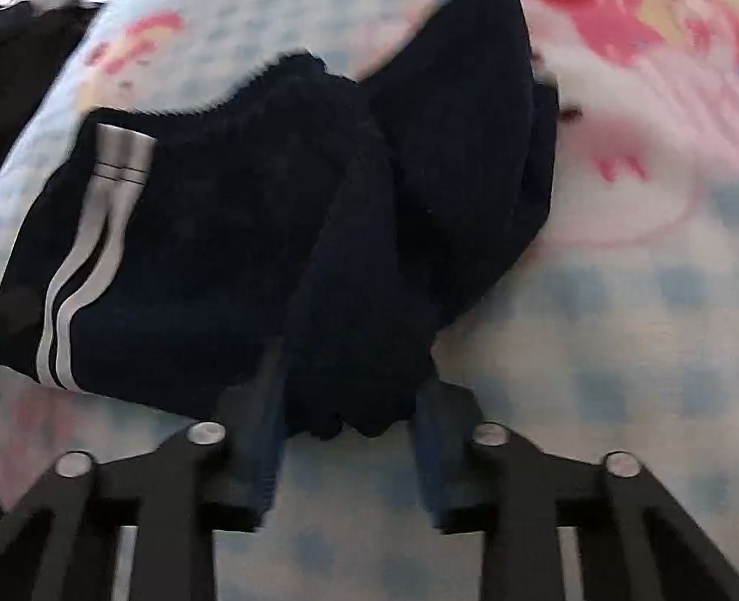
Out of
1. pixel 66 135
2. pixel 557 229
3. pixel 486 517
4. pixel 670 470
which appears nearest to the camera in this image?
pixel 486 517

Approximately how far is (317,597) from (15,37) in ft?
1.755

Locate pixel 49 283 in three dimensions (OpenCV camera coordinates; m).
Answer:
(-0.134, -0.002, 0.154)

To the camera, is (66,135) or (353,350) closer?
(353,350)

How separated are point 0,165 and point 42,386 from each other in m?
0.296

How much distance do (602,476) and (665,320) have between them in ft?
0.193

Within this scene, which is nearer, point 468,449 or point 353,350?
point 468,449

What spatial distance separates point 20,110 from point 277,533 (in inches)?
17.92

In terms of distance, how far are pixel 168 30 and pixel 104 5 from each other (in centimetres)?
23.5

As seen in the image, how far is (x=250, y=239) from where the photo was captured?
0.475 feet

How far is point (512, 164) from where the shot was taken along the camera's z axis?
0.119 meters

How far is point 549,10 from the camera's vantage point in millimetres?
169

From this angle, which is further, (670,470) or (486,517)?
(670,470)

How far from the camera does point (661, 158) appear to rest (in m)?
0.125

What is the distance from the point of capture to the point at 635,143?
0.131 m

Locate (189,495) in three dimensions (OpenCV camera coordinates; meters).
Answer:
(-0.028, 0.033, 0.064)

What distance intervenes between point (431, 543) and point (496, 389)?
1.89 inches

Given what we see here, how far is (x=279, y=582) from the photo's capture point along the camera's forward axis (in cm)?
12.2

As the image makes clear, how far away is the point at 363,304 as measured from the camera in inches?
4.34

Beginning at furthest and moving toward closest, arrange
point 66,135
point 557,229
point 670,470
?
point 66,135
point 557,229
point 670,470

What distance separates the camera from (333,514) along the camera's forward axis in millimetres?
125

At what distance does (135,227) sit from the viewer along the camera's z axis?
155mm

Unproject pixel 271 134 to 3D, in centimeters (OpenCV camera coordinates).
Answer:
(-3.4, -5.7, 14.6)
